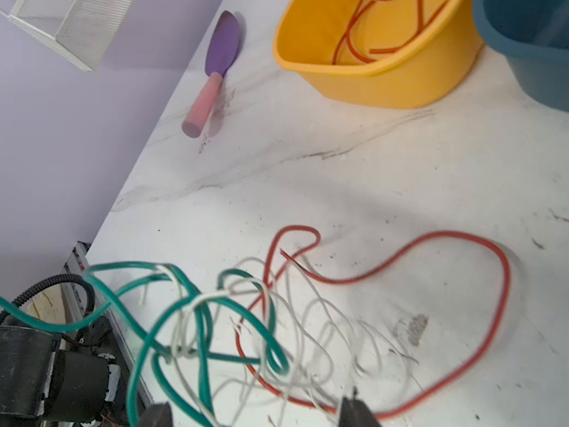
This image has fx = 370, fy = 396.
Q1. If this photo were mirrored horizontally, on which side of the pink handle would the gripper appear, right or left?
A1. left

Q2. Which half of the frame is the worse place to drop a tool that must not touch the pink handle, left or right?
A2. left

